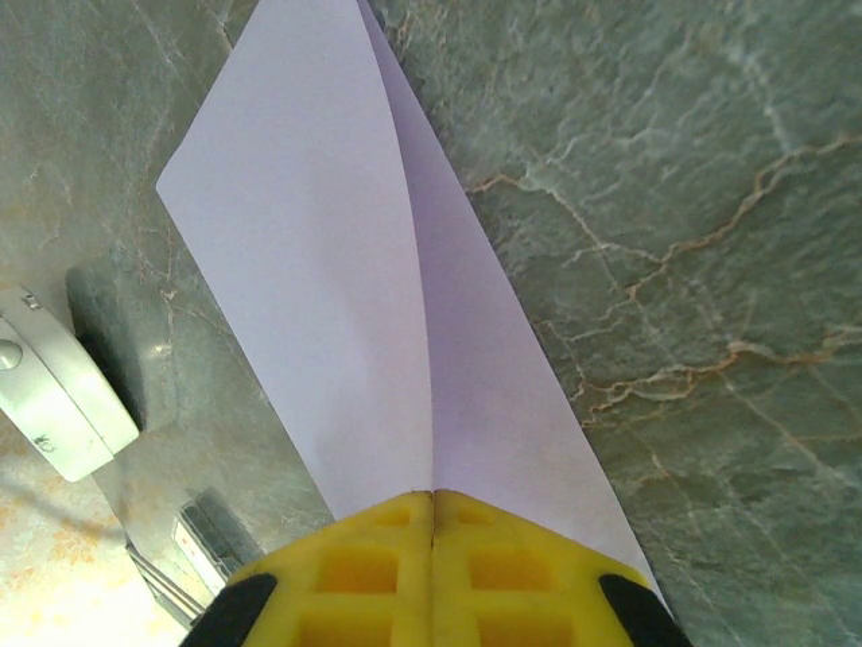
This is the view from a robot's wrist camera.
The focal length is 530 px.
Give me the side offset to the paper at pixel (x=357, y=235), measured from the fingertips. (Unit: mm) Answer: 15 millimetres to the left.
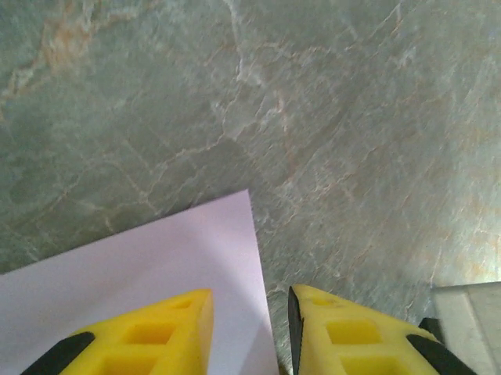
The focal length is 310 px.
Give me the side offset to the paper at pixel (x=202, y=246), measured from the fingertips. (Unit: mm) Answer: 19 millimetres to the left.
